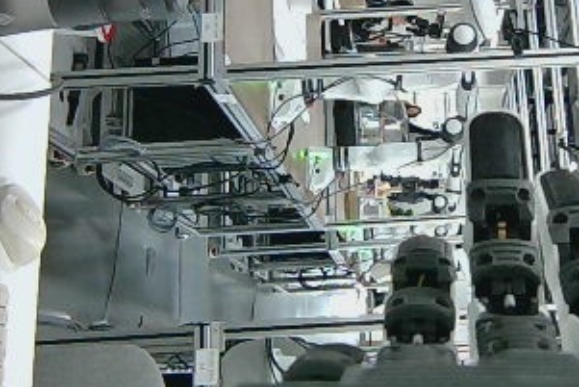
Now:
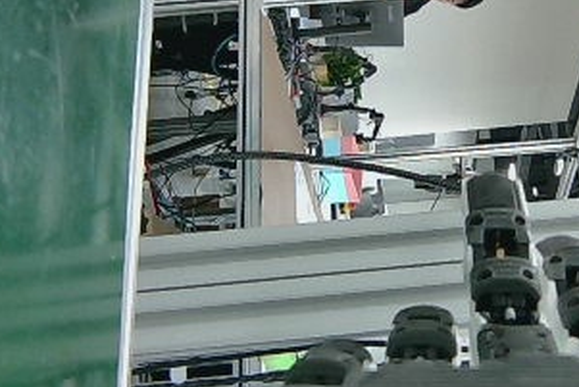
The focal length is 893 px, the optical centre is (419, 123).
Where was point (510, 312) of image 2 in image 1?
moved
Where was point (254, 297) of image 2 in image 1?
out of view
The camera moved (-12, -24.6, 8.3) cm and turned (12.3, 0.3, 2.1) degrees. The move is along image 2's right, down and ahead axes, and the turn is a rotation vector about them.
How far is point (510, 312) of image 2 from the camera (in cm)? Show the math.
Same point in image 1: it moved, so can't triangulate
Depth ≈ 23.2 cm
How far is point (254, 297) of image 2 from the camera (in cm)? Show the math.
Same point in image 1: out of view, so can't triangulate
Depth ≈ 46.7 cm
